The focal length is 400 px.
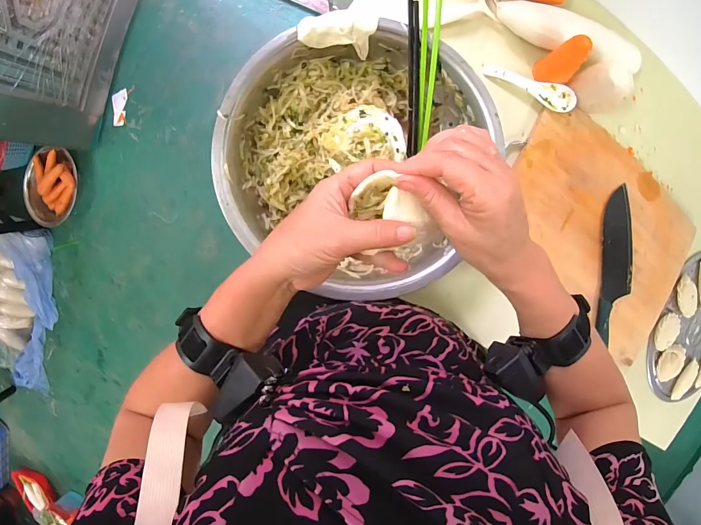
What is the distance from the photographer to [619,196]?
1.632ft

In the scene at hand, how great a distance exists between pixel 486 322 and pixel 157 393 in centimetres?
42.2

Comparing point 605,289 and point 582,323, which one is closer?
point 582,323

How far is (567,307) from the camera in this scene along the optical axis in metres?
0.28

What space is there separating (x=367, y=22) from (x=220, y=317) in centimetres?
35.1

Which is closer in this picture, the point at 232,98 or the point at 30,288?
the point at 232,98

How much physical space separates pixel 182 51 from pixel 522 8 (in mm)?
1168

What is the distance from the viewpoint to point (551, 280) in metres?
0.27

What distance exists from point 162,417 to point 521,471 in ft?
0.76

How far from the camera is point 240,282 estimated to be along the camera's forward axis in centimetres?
27.5

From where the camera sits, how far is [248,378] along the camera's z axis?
266mm

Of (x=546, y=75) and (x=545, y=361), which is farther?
(x=546, y=75)

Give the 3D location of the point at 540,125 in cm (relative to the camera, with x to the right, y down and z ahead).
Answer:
(26.7, -19.0, 48.1)

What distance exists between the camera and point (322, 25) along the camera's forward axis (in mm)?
384

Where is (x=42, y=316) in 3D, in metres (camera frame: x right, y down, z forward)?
(-1.236, 0.224, 1.220)

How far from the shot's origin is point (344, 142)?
1.454ft

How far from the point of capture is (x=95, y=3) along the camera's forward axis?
0.87 m

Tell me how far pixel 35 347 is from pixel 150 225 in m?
0.82

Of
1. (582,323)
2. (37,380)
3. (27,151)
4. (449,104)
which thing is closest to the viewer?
(582,323)

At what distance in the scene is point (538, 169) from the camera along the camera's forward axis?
1.618ft

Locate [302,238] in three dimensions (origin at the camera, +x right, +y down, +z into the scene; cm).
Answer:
(-3.2, -1.6, 26.3)

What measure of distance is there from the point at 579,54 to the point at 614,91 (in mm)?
72

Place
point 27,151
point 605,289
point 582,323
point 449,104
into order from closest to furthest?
1. point 582,323
2. point 449,104
3. point 605,289
4. point 27,151
